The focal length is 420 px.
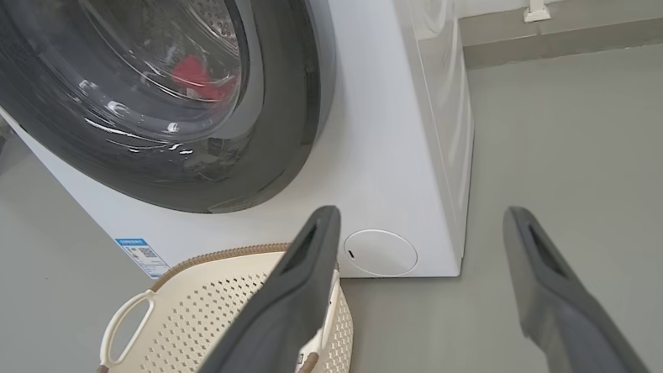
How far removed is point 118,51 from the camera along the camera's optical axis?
60.1 cm

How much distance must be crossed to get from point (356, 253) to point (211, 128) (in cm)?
25.6

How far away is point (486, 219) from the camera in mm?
666

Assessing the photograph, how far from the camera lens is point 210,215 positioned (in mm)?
646

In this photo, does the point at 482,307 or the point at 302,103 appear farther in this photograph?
the point at 482,307

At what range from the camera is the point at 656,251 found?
505mm

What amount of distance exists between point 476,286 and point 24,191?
4.756 ft

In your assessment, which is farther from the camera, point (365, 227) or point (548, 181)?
point (548, 181)

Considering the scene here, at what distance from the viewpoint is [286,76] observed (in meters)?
0.393

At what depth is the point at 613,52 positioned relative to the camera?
907mm

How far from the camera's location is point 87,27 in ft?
1.884

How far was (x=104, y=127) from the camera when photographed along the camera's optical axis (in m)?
0.566

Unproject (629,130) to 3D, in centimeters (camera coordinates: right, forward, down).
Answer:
(55.9, 69.6, -10.2)

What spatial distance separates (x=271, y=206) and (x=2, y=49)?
1.186 feet

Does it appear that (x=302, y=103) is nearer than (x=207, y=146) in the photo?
Yes

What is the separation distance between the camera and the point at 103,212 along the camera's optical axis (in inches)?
28.50

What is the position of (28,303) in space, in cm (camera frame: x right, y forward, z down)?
(-61.3, 97.5, 23.6)

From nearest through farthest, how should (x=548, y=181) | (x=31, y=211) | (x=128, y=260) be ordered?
(x=548, y=181), (x=128, y=260), (x=31, y=211)

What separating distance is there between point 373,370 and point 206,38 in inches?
18.55

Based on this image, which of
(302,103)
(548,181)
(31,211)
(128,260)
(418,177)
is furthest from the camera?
(31,211)

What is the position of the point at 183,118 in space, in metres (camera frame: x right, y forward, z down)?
(-0.189, 0.576, -0.090)

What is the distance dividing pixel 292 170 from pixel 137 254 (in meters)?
0.443

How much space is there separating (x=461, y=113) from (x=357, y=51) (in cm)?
36.2
